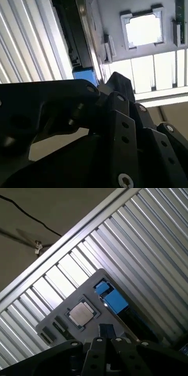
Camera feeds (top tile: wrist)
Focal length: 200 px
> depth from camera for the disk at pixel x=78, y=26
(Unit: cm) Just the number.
16.8
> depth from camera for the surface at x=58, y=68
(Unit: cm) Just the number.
36.1
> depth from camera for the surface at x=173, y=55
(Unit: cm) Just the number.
33.1
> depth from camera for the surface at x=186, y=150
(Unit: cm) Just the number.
9.7
